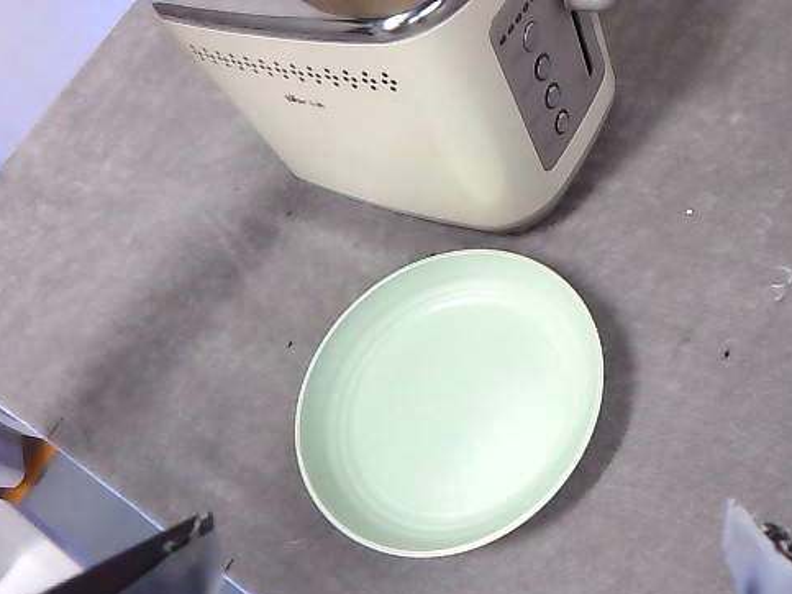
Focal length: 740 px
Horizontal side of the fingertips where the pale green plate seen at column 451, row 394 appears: left
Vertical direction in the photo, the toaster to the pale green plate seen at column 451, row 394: down.
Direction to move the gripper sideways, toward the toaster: left.
